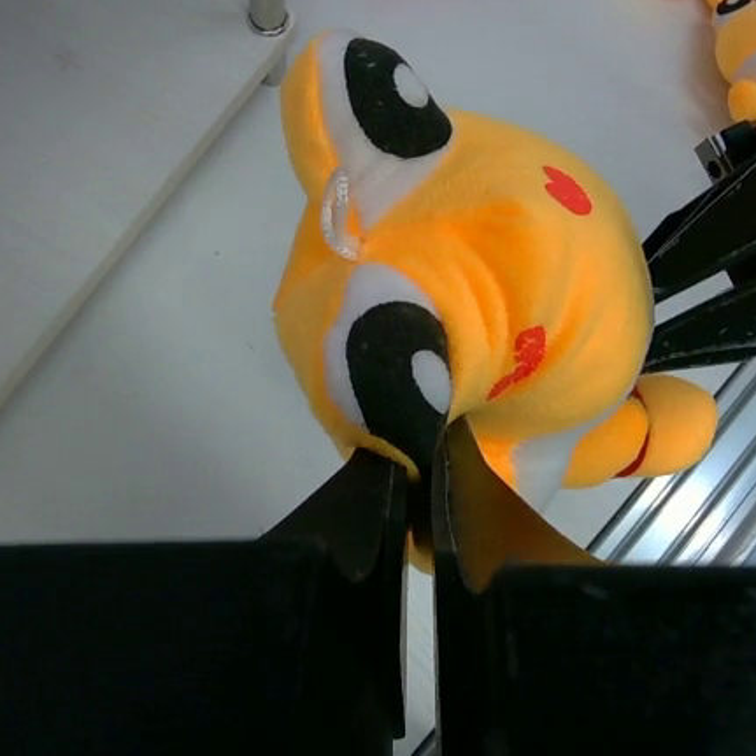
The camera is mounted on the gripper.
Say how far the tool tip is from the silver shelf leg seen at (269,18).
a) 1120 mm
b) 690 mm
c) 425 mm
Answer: c
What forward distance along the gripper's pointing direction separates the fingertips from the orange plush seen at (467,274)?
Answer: 9 mm.
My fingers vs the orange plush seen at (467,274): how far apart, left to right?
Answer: Right: 8 mm.
